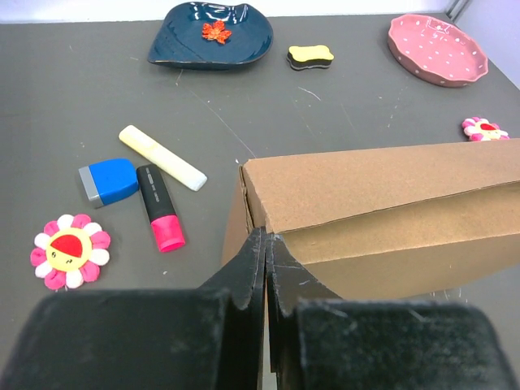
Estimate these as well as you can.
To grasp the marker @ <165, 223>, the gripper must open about 25 mm.
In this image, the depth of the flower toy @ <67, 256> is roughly 289 mm.
